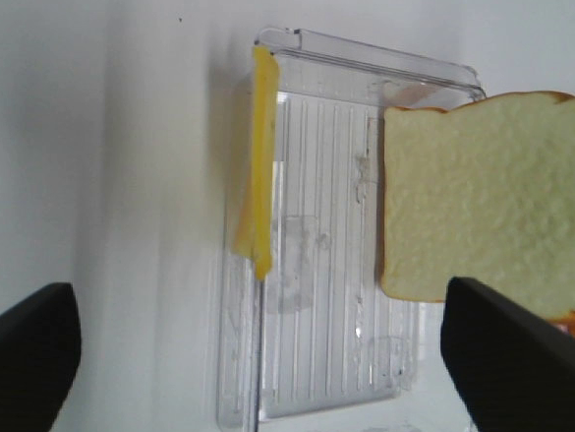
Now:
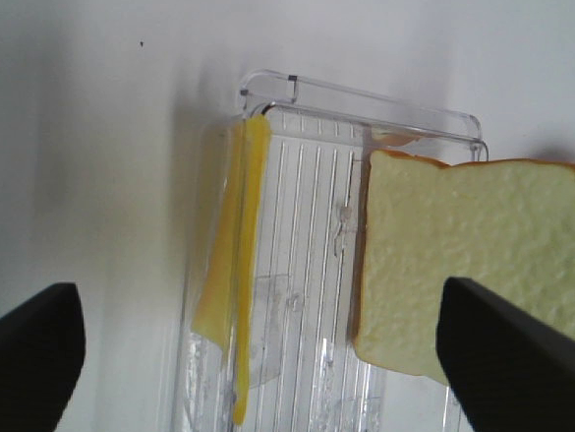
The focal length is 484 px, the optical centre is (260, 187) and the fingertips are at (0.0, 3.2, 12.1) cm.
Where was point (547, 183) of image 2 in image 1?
[530, 110]
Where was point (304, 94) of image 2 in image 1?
[308, 44]
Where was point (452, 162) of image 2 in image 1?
[452, 107]
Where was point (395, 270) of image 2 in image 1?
[411, 209]
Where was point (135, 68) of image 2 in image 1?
[176, 38]
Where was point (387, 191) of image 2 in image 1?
[400, 141]
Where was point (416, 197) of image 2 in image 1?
[423, 141]
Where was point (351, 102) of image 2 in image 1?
[354, 53]
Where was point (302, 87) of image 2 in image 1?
[306, 37]
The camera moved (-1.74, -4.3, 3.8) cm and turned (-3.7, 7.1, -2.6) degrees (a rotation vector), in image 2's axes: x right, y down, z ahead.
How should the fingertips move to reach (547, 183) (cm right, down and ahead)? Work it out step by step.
In image 1: (530, 110)
Lens distortion: small
Corrected for the turn = (530, 110) rotated by (3.7, -7.1, 2.6) degrees = (462, 94)
Shift in y = 94 − 183 = -89 px
Pixels from centre = 94 − 187 = -93 px
Depth = (focal length × move down − pixels from centre × move ahead) / shift = (484 × (-4.3) − (-93) × 3.8) / (-89) = (-2081.2 − (-353.4)) / (-89) = -1727.8 / (-89) = 19.4 cm
Right of the camera = (x − centre x) × depth / focal length = (547 − 260) × 19.4 / 484 = 11.5 cm
Down from the camera = (y − centre y) × depth / focal length = (183 − 187) × 19.4 / 484 = -0.2 cm
Offset = (right, down, depth) − fingertips = (11.5, -0.2, 19.4) − (0.0, 3.2, 12.1) = (11.5, -3.4, 7.3) cm
If I closed now, would that point be between the fingertips? no
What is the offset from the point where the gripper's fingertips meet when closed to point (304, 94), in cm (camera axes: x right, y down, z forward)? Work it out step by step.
In image 1: (308, 44)
Lens distortion: small
Corrected for the turn = (308, 44) rotated by (3.7, -7.1, 2.6) degrees = (255, 11)
Shift in y = 11 − 94 = -83 px
Pixels from centre = 11 − 187 = -176 px
Depth = (focal length × move down − pixels from centre × move ahead) / shift = (484 × (-4.3) − (-176) × 3.8) / (-83) = (-2081.2 − (-668.8)) / (-83) = -1412.4 / (-83) = 17.0 cm
Right of the camera = (x − centre x) × depth / focal length = (304 − 260) × 17.0 / 484 = 1.5 cm
Down from the camera = (y − centre y) × depth / focal length = (94 − 187) × 17.0 / 484 = -3.3 cm
Offset = (right, down, depth) − fingertips = (1.5, -3.3, 17.0) − (0.0, 3.2, 12.1) = (1.5, -6.5, 4.9) cm
If I closed now, would that point be between the fingertips? no
